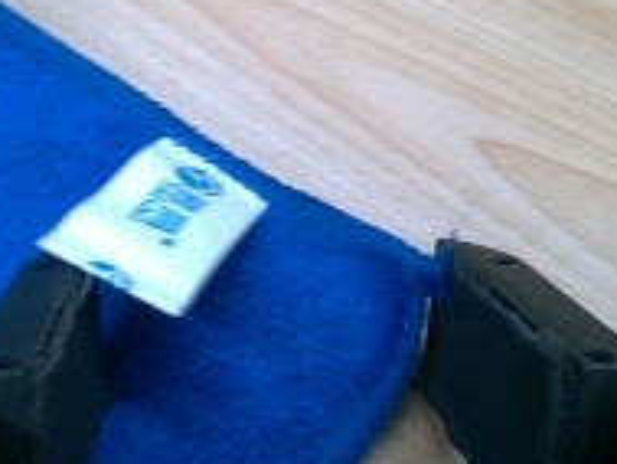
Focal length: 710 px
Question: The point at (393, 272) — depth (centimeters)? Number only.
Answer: 9.9

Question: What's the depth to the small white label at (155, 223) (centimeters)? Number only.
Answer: 8.5

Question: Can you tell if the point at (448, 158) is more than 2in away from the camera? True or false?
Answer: True.

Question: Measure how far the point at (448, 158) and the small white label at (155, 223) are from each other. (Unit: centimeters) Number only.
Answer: 6.2

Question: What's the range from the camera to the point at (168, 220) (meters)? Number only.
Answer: 0.087

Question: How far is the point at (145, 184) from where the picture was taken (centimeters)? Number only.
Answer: 8.9

